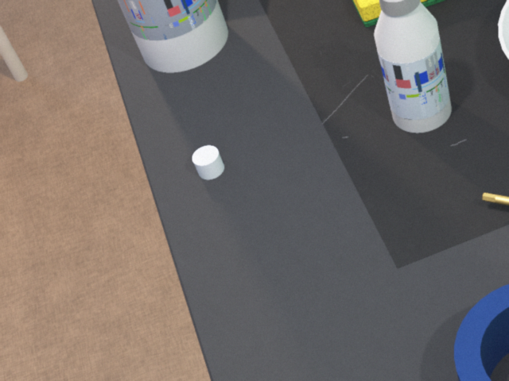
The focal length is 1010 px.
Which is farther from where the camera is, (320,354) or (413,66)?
(413,66)

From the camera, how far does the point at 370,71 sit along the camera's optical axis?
89.0 cm

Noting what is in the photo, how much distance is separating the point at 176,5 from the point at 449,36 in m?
0.246

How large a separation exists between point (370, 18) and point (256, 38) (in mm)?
113

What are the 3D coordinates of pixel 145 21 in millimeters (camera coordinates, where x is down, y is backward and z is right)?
(-155, -921, -99)

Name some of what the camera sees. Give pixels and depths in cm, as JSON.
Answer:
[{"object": "cap", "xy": [208, 162], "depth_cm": 83.8}]

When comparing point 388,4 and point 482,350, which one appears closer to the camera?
point 482,350

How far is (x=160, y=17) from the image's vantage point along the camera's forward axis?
0.915 m

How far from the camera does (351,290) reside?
733 mm

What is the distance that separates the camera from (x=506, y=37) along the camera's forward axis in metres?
0.818

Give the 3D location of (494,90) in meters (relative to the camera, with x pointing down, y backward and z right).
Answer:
(-0.082, -0.832, 0.198)

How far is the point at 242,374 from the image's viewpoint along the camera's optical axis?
709 millimetres

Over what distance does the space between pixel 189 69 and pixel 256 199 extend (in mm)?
196

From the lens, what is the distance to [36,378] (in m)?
1.536

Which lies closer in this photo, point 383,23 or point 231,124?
point 383,23

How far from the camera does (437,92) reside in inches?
31.37

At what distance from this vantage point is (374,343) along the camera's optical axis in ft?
2.287

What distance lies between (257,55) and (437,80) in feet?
0.703
